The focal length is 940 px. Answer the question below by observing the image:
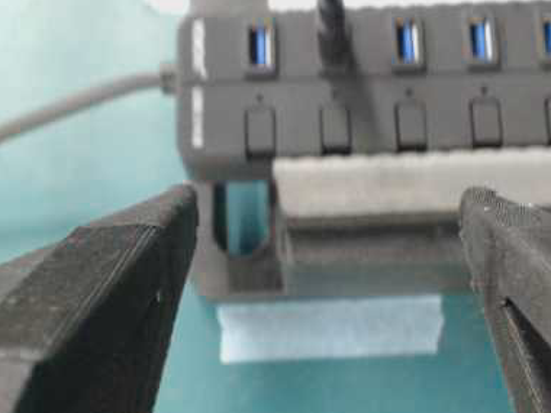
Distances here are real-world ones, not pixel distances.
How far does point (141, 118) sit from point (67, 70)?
32 mm

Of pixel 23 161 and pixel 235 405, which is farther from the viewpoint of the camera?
pixel 23 161

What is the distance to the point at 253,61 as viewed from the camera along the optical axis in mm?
265

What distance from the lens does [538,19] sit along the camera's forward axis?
26.4cm

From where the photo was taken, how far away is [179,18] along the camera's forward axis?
33.4 cm

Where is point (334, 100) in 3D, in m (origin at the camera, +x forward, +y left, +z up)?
(0.260, -0.016, 0.029)

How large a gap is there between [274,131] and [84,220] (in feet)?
0.29

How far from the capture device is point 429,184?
0.827 ft

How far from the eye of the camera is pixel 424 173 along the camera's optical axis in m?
0.25

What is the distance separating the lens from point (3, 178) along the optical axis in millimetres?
321

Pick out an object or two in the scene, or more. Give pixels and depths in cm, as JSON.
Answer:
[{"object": "USB", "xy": [329, 21], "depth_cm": 24.3}]

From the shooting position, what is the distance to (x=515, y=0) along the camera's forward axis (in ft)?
0.88

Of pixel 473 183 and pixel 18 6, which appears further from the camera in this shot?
pixel 18 6

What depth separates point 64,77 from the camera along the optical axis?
330mm

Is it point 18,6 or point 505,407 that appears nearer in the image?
point 505,407

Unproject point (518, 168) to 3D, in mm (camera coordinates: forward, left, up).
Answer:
(252, -66, 10)

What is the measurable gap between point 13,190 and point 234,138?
98 mm
